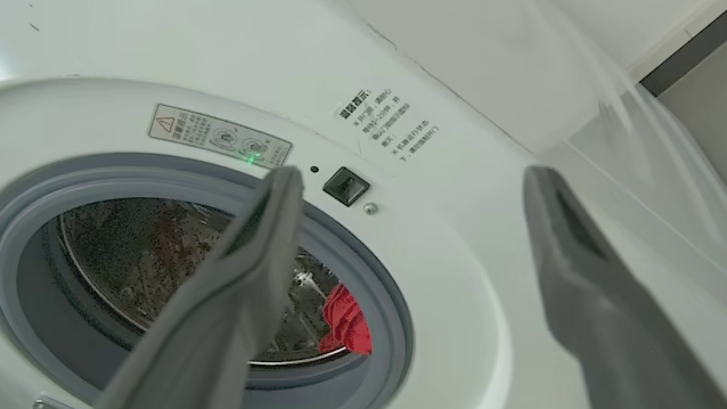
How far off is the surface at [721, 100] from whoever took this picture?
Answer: ~76.5 centimeters
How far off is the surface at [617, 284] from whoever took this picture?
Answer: ~7.9 centimeters
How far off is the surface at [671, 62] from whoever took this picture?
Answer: ~84.9 centimeters
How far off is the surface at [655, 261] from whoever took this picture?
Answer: ~34.0 centimeters
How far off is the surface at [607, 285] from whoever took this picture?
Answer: ~7.9 centimeters
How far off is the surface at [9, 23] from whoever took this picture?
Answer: ~29.0 centimeters
